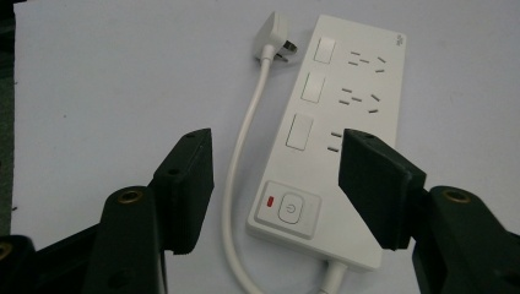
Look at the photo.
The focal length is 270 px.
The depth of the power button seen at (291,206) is 0.170 m.
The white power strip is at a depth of 0.214 m.
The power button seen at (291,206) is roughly 0.013 m across.
